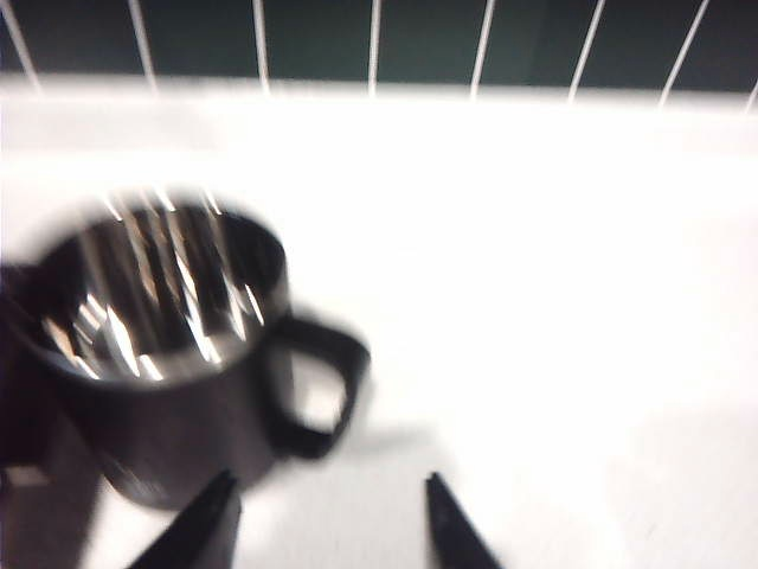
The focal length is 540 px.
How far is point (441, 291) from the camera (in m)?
0.33
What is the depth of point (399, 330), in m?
0.30
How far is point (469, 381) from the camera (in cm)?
28.0
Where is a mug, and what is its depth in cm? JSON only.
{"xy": [169, 391], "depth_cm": 15.6}
